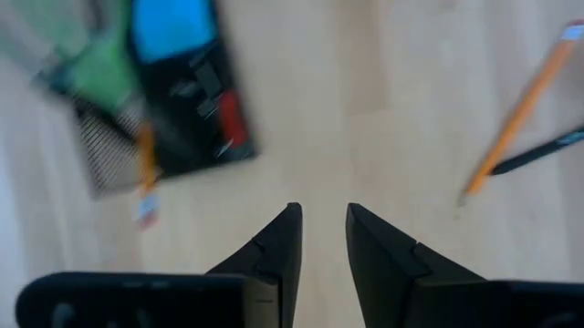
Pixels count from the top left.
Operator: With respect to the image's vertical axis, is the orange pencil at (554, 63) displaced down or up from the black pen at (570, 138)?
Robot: up
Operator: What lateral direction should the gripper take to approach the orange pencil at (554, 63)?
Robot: right
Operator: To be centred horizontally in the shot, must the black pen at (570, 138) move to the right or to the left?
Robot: left
